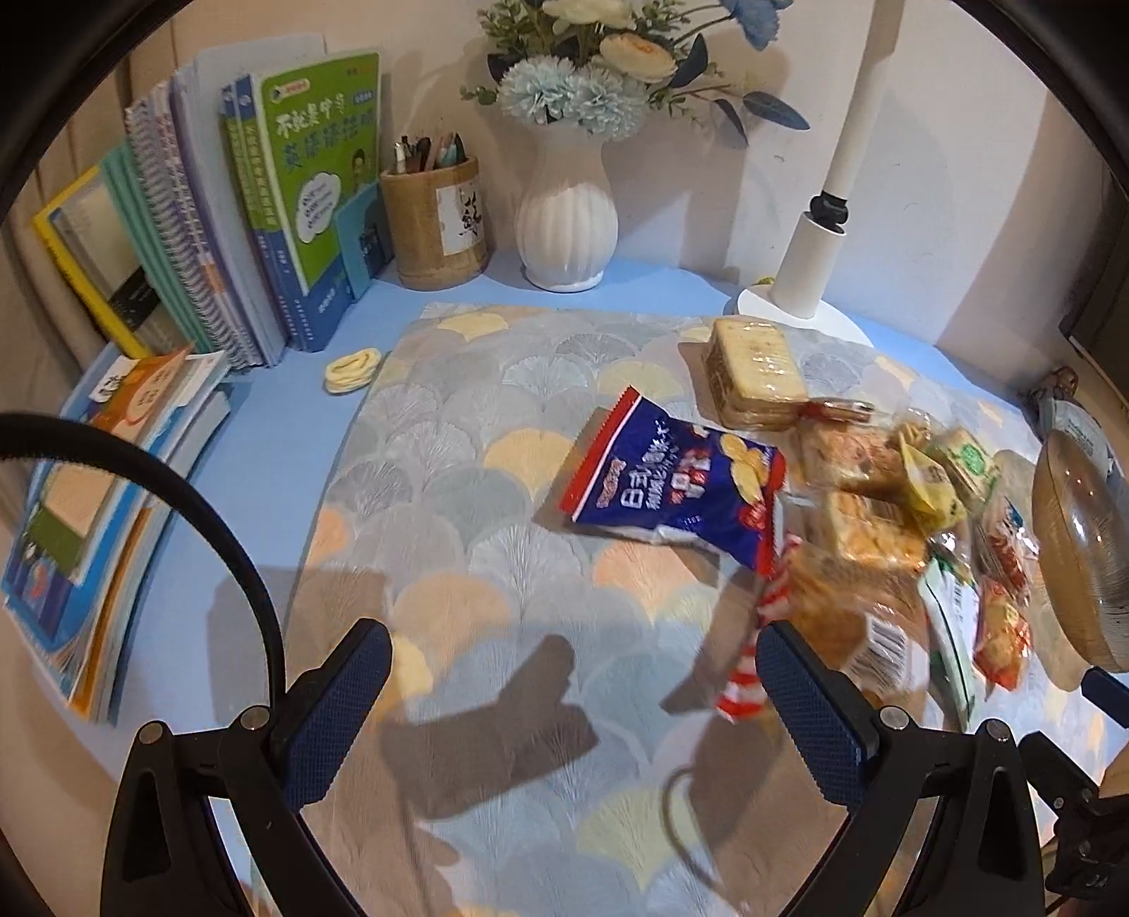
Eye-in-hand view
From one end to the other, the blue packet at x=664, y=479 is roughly 10.3 cm.
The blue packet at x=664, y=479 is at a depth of 21.3 cm.
